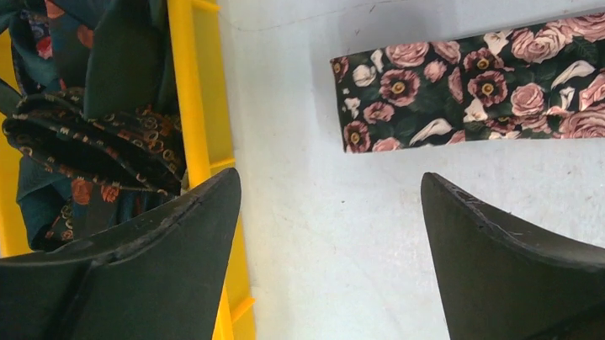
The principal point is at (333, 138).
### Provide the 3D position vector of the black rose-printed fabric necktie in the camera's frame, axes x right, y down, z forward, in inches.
(5.3, -1.4, 8.6)

